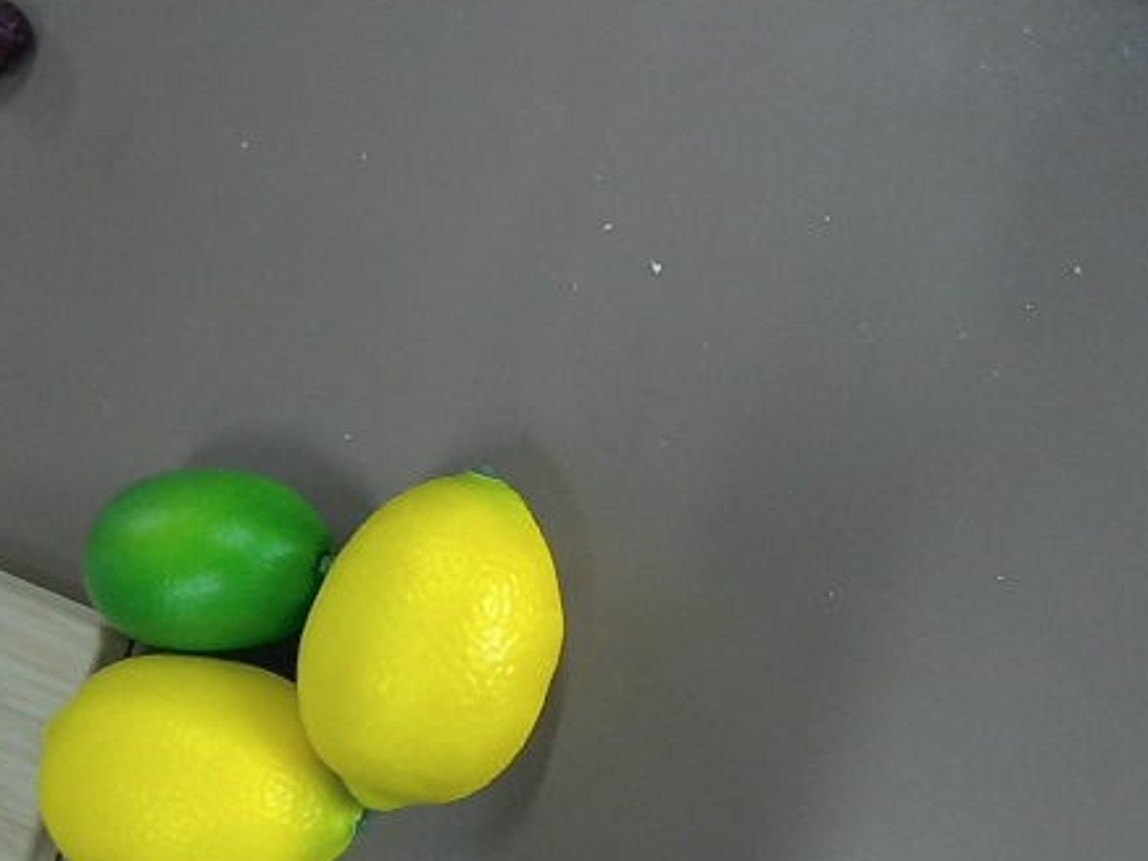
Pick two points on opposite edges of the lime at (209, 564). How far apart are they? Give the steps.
Physical size ≈ 5.0 cm
Opposite edges: (209, 469), (209, 651)
Size in the image = 651 - 469 = 182 px
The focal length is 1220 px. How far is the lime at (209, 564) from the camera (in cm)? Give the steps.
Depth = focal length · physical size / size in the image = 1220 · 5.0 / 182 = 33.5 cm
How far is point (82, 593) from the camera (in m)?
0.386
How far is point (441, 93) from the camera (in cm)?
37.5
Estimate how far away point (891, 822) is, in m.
0.334
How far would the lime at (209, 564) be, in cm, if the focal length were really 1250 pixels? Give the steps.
Depth = focal length · physical size / size in the image = 1250 · 5.0 / 182 = 34.3 cm
